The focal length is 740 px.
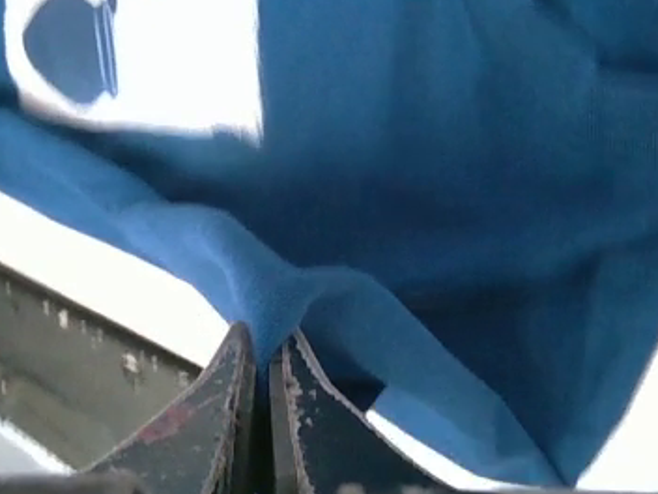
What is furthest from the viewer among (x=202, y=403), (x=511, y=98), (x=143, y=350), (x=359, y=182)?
(x=143, y=350)

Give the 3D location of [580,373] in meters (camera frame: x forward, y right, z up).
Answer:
(0.236, 0.079, -0.040)

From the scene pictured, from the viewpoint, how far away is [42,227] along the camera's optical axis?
0.42 metres

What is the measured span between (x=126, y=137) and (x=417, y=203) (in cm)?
16.4

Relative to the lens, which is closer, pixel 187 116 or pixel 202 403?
pixel 202 403

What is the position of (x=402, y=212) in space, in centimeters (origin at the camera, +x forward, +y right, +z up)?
(26.1, 2.6, 1.2)

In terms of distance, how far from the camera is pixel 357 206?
27.4cm

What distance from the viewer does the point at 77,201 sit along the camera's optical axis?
1.215ft

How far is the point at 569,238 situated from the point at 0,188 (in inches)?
12.96

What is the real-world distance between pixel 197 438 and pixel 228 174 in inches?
9.23

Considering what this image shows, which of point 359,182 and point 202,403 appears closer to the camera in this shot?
point 202,403

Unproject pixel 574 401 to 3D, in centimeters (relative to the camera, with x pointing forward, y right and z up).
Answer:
(23.9, 7.8, -4.9)

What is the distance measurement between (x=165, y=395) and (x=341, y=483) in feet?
1.08

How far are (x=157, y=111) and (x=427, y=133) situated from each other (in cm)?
14.1

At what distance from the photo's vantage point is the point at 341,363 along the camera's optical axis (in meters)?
0.18

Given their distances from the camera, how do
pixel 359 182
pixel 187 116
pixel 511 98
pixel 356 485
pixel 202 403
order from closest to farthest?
pixel 356 485, pixel 202 403, pixel 511 98, pixel 359 182, pixel 187 116

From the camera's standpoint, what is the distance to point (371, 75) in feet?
0.83

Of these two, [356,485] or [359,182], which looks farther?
[359,182]

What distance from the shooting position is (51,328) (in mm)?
446

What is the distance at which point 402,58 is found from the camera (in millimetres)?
243

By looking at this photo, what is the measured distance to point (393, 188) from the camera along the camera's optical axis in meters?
0.26

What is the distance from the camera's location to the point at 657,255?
214mm

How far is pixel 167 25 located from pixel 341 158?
10.4 centimetres
